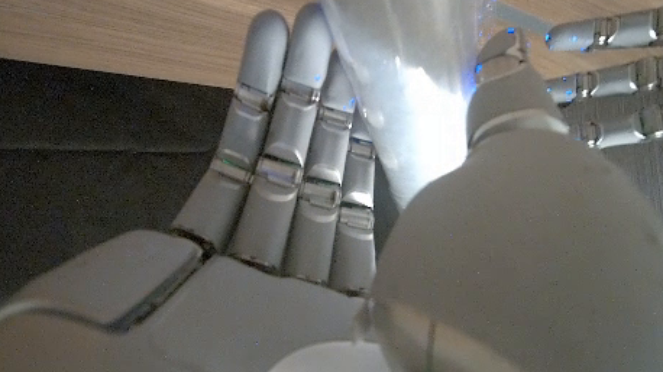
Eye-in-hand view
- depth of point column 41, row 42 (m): 0.307
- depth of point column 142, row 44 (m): 0.321
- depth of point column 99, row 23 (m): 0.288
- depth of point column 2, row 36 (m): 0.296
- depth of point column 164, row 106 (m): 0.415
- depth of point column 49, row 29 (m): 0.291
